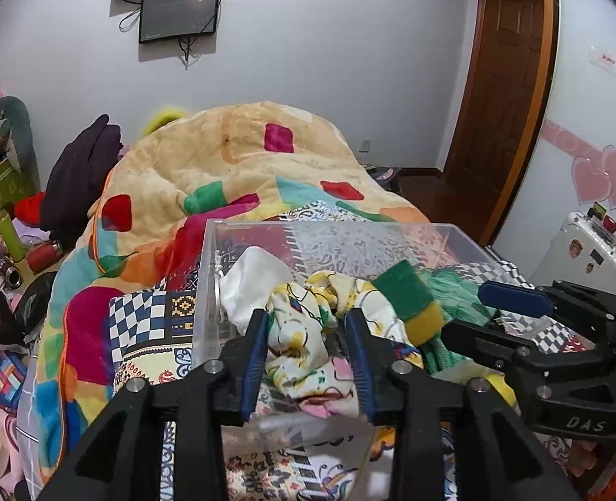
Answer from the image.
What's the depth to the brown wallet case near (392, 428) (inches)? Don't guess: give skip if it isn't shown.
skip
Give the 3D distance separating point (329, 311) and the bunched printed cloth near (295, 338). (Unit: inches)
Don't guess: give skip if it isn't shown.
about 1.1 inches
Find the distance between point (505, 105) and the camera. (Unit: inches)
about 51.1 inches
